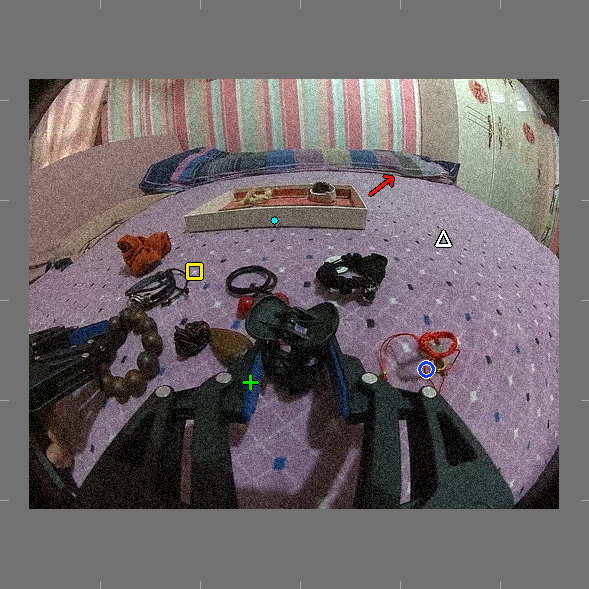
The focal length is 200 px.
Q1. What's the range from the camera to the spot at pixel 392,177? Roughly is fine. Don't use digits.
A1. Thirty-five inches

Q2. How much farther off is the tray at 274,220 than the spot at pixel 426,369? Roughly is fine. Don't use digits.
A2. Eight inches

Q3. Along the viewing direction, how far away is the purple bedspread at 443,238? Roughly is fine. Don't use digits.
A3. Eleven inches

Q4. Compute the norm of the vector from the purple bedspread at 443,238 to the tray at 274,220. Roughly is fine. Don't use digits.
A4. Twelve inches

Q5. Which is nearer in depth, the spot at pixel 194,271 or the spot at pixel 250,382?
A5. The spot at pixel 250,382

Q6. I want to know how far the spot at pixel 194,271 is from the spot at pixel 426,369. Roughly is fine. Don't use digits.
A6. Ten inches

